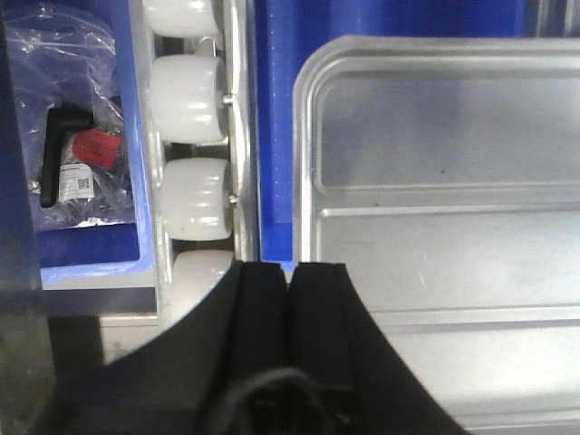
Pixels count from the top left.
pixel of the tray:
<436, 227>
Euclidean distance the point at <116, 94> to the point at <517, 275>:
560 mm.
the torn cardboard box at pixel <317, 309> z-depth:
No torn cardboard box in view.
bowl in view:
No.
